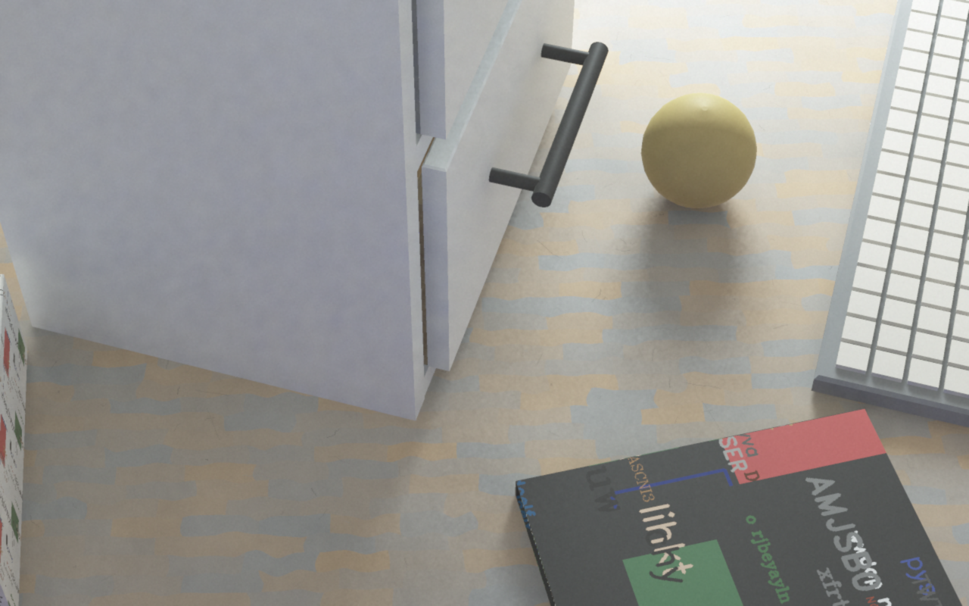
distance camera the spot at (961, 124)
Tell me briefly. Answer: It's 102.6 centimetres away.
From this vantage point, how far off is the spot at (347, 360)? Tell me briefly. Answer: Roughly 87.8 centimetres from the viewpoint.
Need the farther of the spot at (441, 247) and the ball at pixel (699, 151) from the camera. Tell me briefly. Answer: Farther: the ball at pixel (699, 151)
